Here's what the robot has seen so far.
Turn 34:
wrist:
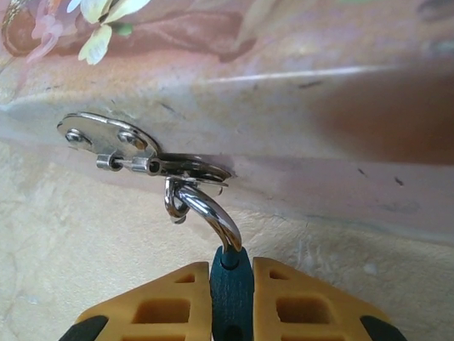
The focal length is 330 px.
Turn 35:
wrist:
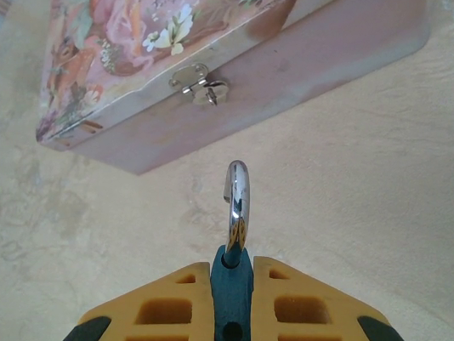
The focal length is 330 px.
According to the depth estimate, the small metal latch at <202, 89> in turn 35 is 18.2 centimeters from the camera.
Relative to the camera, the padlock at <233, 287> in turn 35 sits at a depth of 7.9 centimeters.
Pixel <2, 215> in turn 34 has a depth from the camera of 22.4 centimeters.
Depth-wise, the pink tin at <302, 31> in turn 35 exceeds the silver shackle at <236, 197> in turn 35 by 7.6 centimeters.
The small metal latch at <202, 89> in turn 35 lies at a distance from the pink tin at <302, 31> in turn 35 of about 6.0 centimeters.
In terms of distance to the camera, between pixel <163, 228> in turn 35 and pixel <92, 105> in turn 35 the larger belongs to pixel <163, 228> in turn 35.
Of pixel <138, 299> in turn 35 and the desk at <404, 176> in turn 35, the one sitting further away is the desk at <404, 176> in turn 35.
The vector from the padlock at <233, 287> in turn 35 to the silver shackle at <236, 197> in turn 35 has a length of 2.1 centimeters.
